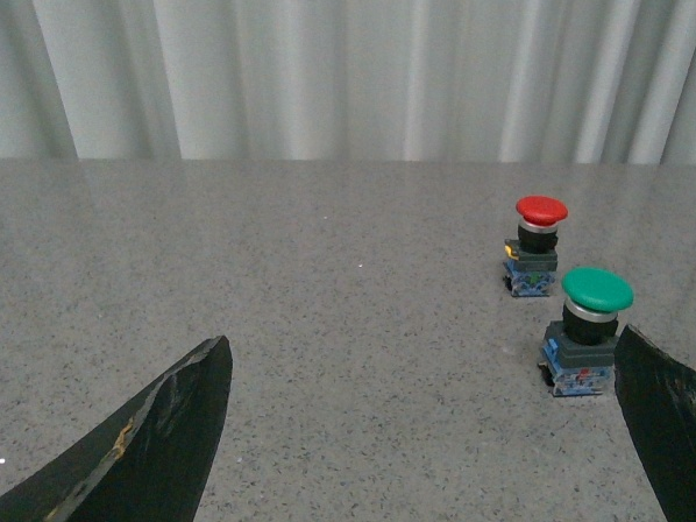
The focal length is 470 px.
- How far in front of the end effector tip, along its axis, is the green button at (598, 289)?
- 134 millimetres
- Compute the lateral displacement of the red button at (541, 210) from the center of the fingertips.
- 118 millimetres to the right
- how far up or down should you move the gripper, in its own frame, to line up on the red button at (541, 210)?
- 82 millimetres down
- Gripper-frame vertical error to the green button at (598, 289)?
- 82 millimetres down
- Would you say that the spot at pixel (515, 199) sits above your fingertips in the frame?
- Yes
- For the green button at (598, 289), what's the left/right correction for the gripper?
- 117 millimetres to the right
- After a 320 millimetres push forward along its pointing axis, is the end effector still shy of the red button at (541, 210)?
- No
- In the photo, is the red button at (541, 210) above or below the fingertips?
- Above
